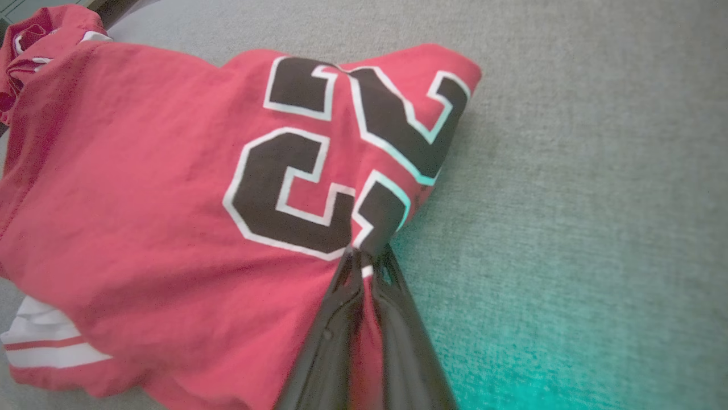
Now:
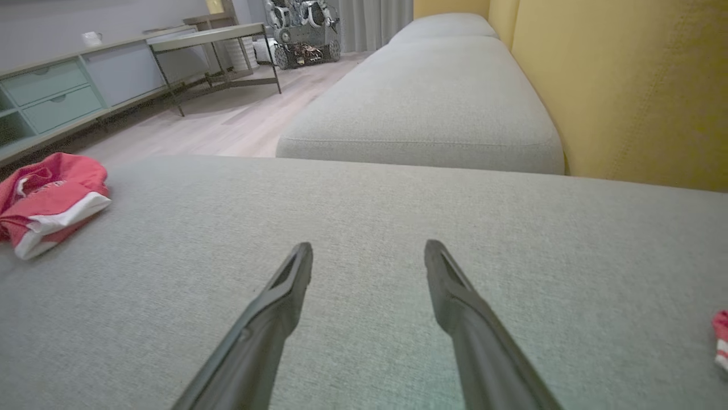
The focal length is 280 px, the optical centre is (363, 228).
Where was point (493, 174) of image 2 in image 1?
out of view
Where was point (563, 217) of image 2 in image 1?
out of view
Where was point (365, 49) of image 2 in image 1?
out of view
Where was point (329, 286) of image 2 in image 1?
[369, 41]
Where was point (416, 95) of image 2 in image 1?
out of view
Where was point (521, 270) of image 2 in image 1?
out of view
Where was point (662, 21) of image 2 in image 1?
out of view
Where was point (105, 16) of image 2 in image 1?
out of view
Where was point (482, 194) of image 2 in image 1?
out of view
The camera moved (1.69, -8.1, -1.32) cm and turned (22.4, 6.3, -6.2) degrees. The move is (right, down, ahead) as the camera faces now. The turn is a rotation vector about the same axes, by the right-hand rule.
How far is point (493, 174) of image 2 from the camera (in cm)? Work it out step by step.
Same point in image 1: out of view, so can't triangulate
Estimated depth ~ 31.8 cm
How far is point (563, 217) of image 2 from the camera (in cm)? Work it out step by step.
Same point in image 1: out of view, so can't triangulate
Estimated depth ~ 23.9 cm
